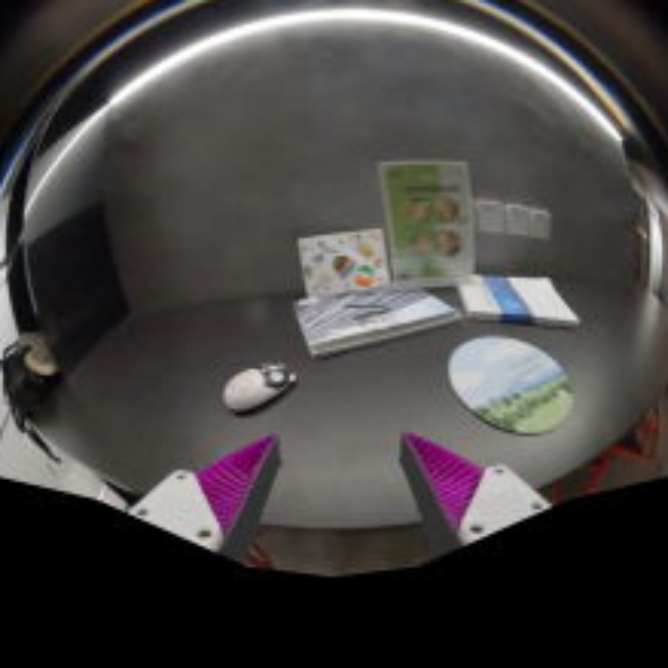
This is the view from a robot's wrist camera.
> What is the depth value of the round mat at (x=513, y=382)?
Approximately 12.5 inches
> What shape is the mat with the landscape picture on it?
The mat is round.
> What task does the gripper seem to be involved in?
Moving a computer mouse, perhaps onto its pad
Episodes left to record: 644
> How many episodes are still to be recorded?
644 episodes
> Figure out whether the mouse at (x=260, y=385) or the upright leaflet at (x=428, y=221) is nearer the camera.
The mouse
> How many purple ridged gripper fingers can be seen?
Two
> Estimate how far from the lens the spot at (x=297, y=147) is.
Approximately 21.3 inches
